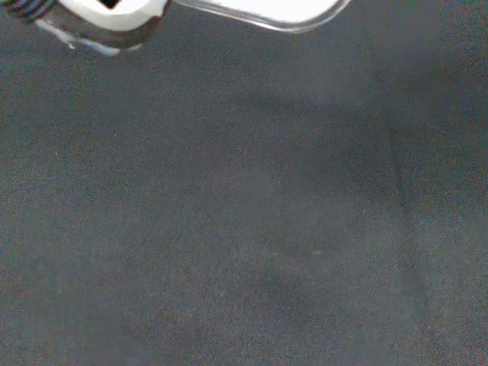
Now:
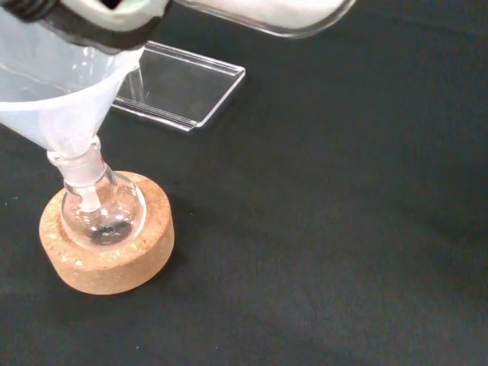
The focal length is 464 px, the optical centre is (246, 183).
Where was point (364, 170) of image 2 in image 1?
[157, 184]
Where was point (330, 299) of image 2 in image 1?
out of view
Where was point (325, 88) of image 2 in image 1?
[99, 76]
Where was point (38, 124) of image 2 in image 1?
out of view
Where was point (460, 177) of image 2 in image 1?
[298, 160]
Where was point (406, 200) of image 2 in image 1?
[224, 217]
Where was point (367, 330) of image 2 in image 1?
out of view
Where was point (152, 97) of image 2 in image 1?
out of view
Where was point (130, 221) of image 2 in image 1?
out of view
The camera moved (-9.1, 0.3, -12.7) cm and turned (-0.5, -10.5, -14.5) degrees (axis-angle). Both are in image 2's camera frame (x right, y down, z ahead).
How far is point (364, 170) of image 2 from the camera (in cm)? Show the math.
Same point in image 1: (157, 184)
Lens distortion: small
With the camera's turn undone = (157, 184) rotated by (0.5, 10.5, 14.5) degrees = (245, 169)
Shift in x = 245 - 364 = -119 px
Pixels from centre = 245 - 246 = -1 px
Depth = (focal length * move right - pixels from centre * move ahead) / shift = (464 * (-9.1) - (-1) * (-12.7)) / (-119) = (-4222.4 - 12.7) / (-119) = -4235.1 / (-119) = 35.6 cm
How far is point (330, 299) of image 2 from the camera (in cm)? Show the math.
Same point in image 1: out of view, so can't triangulate
Depth by eye ≈ 28.5 cm
